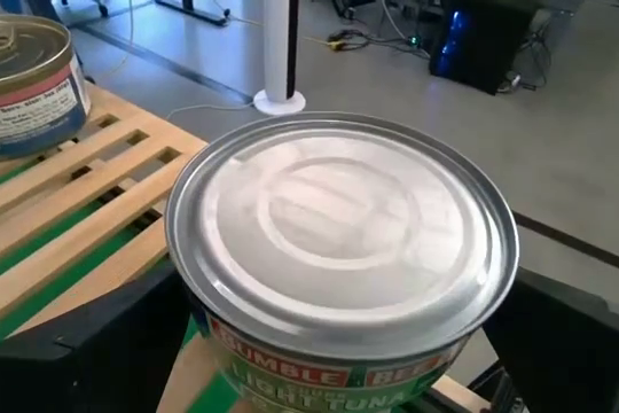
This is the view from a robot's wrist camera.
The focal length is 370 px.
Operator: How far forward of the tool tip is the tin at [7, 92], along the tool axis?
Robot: Roughly 9 cm
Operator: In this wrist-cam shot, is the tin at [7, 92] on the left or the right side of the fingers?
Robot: Left
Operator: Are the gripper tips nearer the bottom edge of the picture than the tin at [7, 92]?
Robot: Yes
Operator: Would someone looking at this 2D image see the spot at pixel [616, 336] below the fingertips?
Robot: Yes
